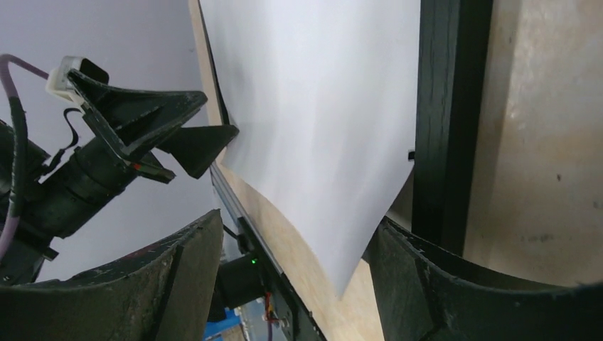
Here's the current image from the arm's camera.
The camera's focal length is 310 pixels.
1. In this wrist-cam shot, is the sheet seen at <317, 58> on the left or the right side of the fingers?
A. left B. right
B
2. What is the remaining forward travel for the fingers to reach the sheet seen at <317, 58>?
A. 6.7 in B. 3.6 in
B
